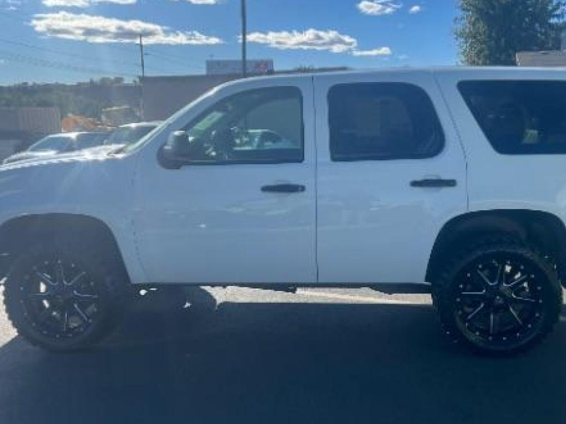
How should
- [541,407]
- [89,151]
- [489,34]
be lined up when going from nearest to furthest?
[541,407] < [89,151] < [489,34]

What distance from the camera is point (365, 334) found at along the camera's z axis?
4934 mm

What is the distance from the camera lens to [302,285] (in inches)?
173

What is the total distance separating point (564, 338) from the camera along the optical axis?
468 centimetres

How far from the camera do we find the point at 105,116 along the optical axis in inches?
1801

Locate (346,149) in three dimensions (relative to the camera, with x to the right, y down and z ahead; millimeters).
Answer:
(444, -438, 4177)

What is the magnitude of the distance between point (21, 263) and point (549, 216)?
12.6 feet

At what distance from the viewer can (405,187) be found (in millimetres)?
4093

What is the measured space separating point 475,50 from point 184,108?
3793 cm

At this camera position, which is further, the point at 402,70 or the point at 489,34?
the point at 489,34

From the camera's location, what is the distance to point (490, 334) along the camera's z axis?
431 cm

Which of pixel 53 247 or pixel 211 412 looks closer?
pixel 211 412

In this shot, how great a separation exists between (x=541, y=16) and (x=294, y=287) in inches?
1565

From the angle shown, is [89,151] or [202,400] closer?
[202,400]

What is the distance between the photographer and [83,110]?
63.8 m

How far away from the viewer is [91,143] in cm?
1649

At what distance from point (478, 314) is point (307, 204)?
4.90ft

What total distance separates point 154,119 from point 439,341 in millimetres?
34011

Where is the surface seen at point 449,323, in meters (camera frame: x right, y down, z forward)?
(1.21, 0.81, 4.28)

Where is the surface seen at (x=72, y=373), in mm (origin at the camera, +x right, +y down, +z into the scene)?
(-1491, 1151, 4298)

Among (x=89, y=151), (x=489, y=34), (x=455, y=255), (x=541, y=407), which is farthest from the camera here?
(x=489, y=34)

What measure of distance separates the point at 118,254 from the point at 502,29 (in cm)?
3883

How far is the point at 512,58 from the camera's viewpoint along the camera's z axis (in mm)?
37622
